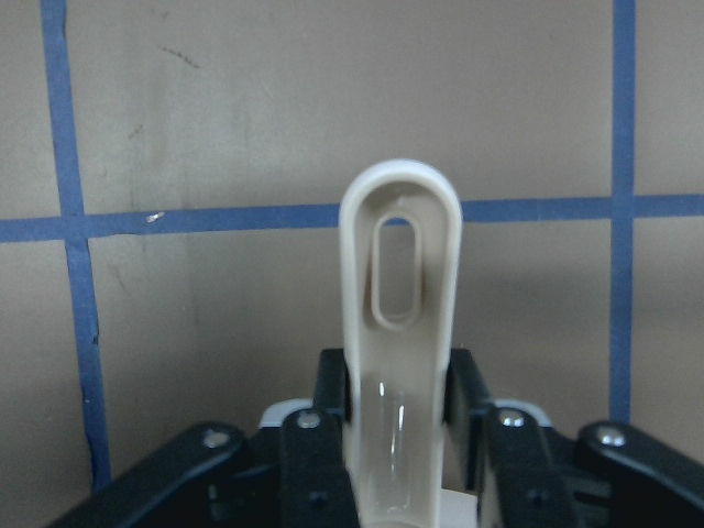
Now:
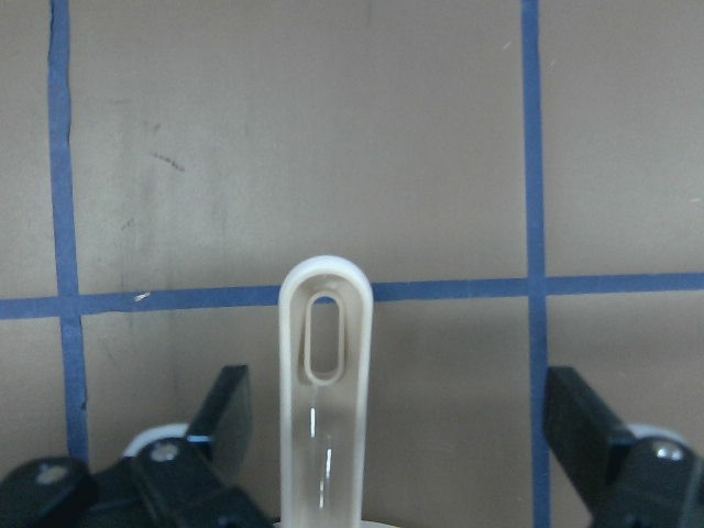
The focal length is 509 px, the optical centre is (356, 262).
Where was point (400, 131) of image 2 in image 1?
[459, 14]
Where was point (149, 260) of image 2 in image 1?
[161, 174]
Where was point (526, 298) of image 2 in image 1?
[608, 221]
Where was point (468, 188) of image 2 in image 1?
[541, 86]
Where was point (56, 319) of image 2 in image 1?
[61, 242]
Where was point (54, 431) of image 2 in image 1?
[64, 367]
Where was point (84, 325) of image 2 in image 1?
[91, 249]
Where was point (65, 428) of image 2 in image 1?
[76, 364]
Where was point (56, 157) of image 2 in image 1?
[51, 53]
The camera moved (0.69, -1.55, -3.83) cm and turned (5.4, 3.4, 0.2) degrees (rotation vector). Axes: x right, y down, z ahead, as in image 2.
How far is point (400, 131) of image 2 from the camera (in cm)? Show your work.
Same point in image 1: (459, 14)
Lens distortion: small
Corrected for the turn = (459, 14) rotated by (-5.4, -3.4, -0.2) degrees = (424, 73)
Shift in y = 73 - 131 = -58 px
Pixels from centre = 73 - 262 = -189 px
Depth = (focal length * move down - pixels from centre * move ahead) / shift = (509 * (-1.55) - (-189) * (-3.83)) / (-58) = (-788.95 - 723.87) / (-58) = -1512.82 / (-58) = 26.1 cm
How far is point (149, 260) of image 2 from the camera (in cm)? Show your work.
Same point in image 1: (161, 174)
Lens distortion: small
Corrected for the turn = (161, 174) rotated by (-5.4, -3.4, -0.2) degrees = (128, 222)
Shift in y = 222 - 260 = -38 px
Pixels from centre = 222 - 262 = -40 px
Depth = (focal length * move down - pixels from centre * move ahead) / shift = (509 * (-1.55) - (-40) * (-3.83)) / (-38) = (-788.95 - 153.2) / (-38) = -942.15 / (-38) = 24.8 cm
